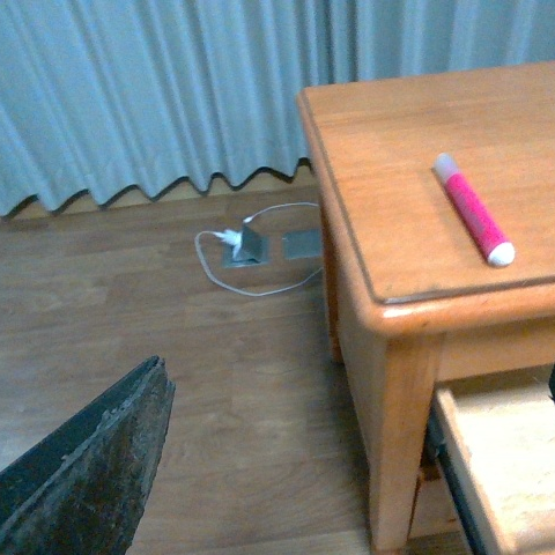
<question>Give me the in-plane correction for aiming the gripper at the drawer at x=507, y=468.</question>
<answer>Slide 16.2cm right and 27.2cm down.</answer>
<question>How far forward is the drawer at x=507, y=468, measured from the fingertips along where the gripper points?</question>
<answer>18.6cm or so.</answer>
